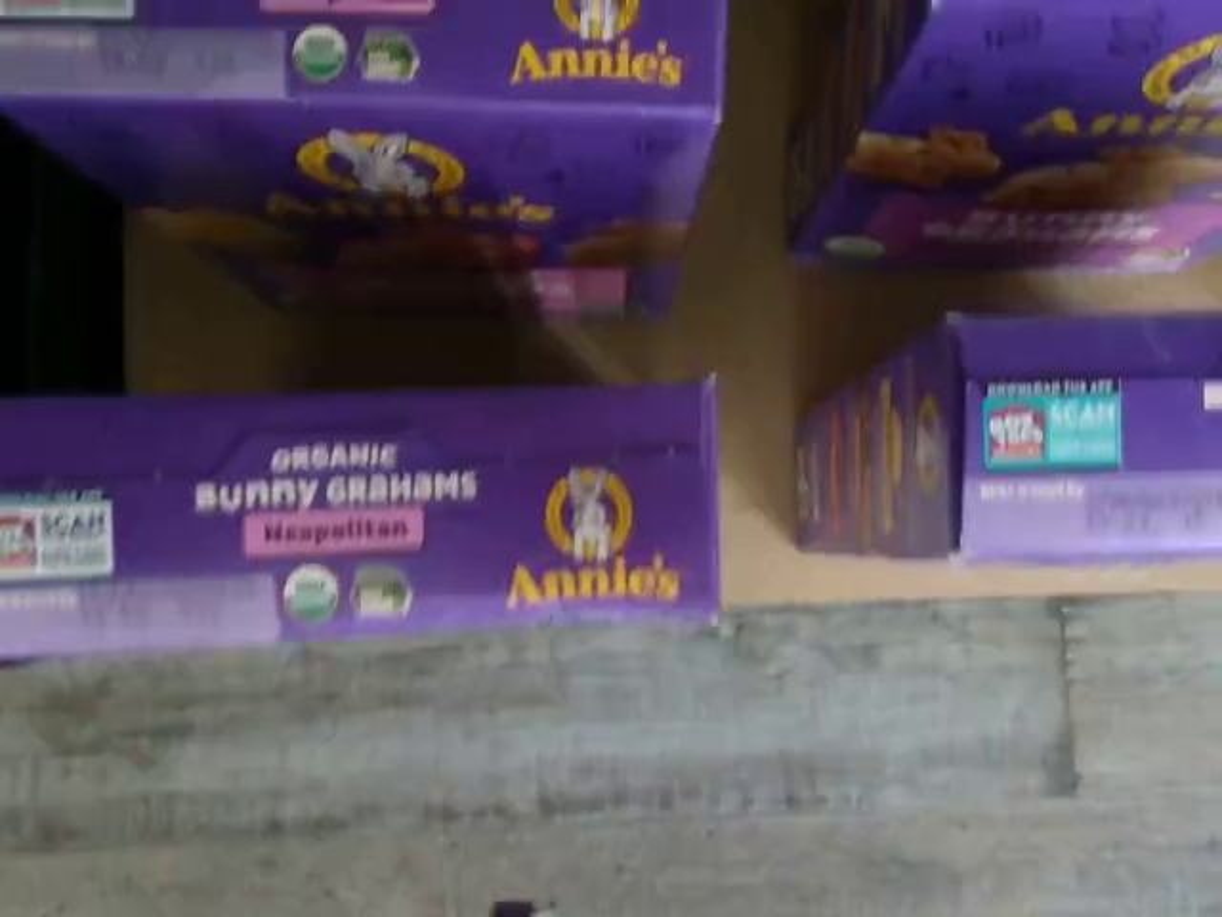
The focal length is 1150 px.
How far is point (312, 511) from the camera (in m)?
0.206
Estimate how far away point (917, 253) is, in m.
0.396
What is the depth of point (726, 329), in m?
0.414
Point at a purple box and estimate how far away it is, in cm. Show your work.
Pixel: (172, 524)
Opposite edges: (354, 396), (361, 637)
Size in pixels = √((361 − 354)² + (637 − 396)²) = 241 px
Actual size ≈ 4.3 cm
Depth = focal length × actual size ÷ size in pixels = 1150 × 4.3 ÷ 241 = 20.5 cm
